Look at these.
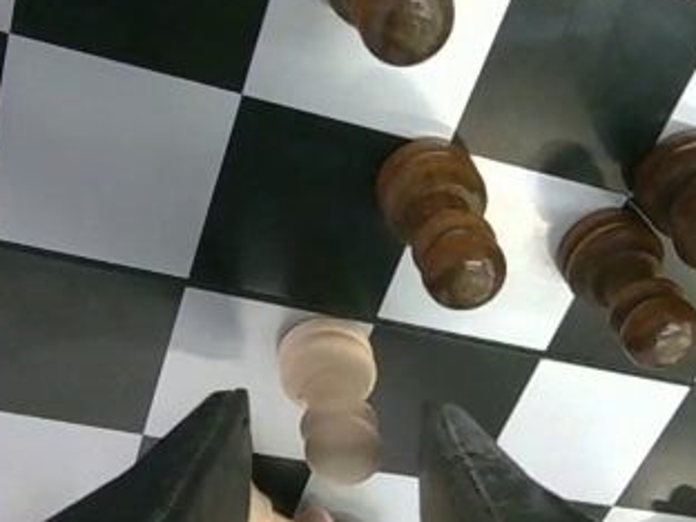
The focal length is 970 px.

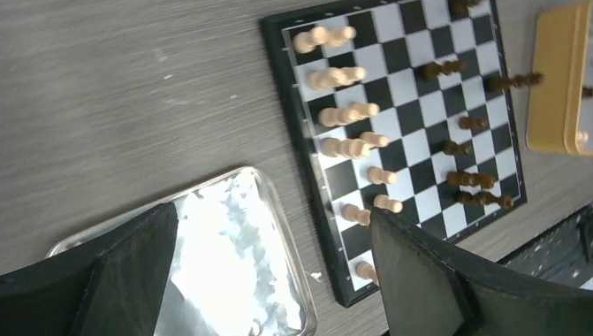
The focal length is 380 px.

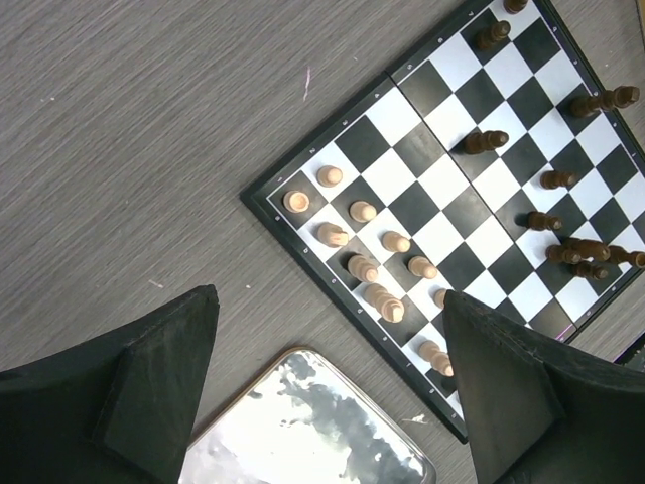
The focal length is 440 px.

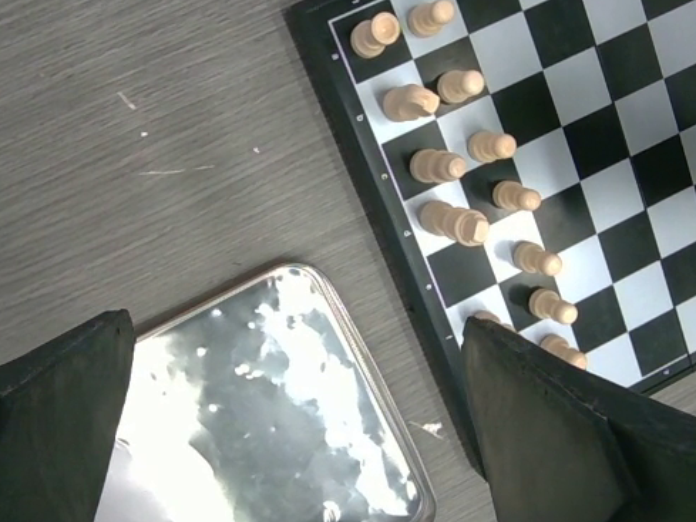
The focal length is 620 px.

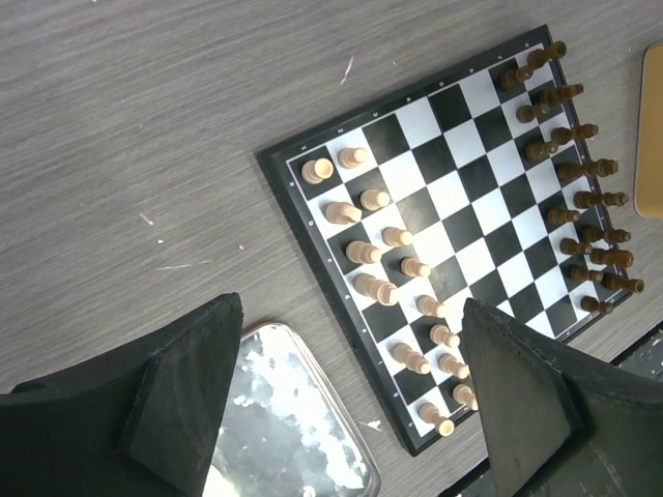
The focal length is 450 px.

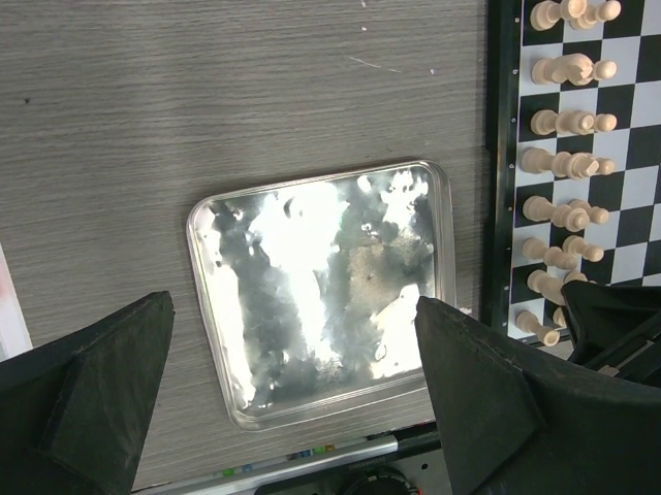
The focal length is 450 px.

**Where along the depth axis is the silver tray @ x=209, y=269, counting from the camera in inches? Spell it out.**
Twelve inches.

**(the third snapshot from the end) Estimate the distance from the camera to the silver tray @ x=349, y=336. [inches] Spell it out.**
Thirteen inches.

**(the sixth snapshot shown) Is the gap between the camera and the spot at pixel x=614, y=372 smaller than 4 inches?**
No.

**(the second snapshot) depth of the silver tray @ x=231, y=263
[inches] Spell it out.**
Thirteen inches.

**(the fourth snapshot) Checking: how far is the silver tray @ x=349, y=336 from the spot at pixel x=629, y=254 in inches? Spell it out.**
Six inches.

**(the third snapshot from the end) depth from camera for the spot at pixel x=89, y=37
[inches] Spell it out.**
Eleven inches.

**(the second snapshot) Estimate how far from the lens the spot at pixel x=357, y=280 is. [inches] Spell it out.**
Fifteen inches.

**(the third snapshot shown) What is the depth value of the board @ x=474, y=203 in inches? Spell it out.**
Thirteen inches.

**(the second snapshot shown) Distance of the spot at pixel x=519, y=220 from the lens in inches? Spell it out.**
Twenty inches.

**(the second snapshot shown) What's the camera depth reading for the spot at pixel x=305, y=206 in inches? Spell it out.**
Fourteen inches.

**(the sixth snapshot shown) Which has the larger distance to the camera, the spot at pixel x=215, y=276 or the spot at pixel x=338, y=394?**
The spot at pixel x=338, y=394.

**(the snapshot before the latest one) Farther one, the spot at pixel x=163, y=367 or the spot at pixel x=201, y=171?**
The spot at pixel x=201, y=171.

